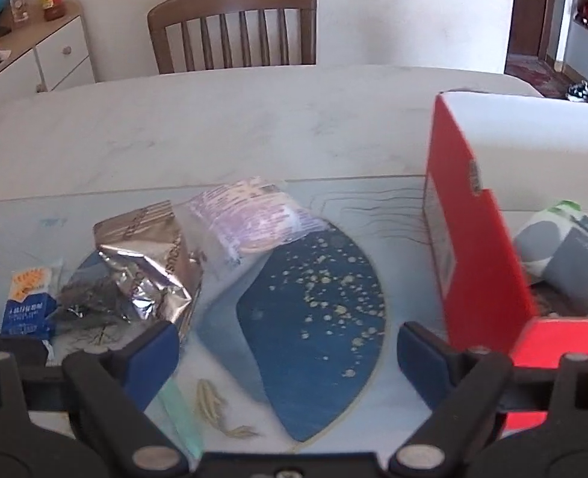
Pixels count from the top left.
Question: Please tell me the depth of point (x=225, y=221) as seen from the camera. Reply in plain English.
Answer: Its depth is about 32 cm.

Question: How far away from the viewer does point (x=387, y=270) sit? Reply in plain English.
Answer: I'd say 33 cm.

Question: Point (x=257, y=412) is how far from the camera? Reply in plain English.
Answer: Maybe 25 cm.

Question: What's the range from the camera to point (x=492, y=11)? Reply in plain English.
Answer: Close to 112 cm.

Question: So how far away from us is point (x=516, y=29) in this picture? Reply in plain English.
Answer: It's about 259 cm away.

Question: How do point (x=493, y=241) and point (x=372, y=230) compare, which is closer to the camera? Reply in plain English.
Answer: Going with point (x=493, y=241).

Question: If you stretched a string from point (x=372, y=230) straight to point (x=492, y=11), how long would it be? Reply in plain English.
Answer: I get 114 cm.

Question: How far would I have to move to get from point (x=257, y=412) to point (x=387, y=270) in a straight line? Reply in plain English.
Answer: roughly 14 cm

